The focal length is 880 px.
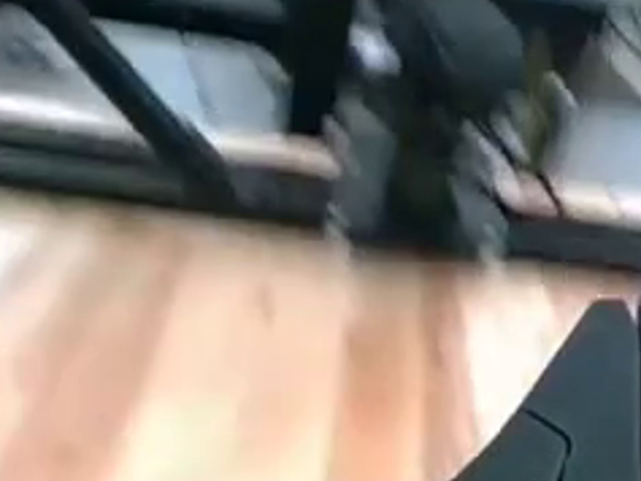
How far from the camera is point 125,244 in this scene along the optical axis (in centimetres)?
59.9

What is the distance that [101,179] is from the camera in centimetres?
64.8

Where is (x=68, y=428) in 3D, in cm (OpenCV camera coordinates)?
(-10.8, 8.3, 43.5)

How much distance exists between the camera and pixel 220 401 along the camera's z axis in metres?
0.46

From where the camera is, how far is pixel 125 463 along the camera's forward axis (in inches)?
16.41

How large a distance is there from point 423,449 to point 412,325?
11.8 cm

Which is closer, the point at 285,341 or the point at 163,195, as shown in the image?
the point at 285,341

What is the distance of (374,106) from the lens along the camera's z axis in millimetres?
617

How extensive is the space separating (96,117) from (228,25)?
347mm

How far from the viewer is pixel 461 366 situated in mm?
507

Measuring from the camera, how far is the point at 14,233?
0.60 meters

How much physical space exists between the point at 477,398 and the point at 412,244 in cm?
17.5

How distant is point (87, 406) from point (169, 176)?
0.24 metres

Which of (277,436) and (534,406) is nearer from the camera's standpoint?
(534,406)

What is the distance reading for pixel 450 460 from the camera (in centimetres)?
43.0

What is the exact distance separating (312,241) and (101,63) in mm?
178

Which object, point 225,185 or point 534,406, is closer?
point 534,406

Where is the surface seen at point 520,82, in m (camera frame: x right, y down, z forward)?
(0.137, -0.109, 0.587)

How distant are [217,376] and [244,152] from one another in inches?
12.11

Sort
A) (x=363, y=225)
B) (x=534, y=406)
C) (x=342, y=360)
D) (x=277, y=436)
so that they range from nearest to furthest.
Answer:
(x=534, y=406) → (x=277, y=436) → (x=342, y=360) → (x=363, y=225)

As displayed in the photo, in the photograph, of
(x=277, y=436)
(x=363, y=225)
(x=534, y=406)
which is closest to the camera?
(x=534, y=406)

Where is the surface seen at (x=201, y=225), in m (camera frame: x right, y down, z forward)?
(-0.077, -0.011, 0.639)

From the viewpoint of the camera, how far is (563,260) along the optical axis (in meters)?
0.64
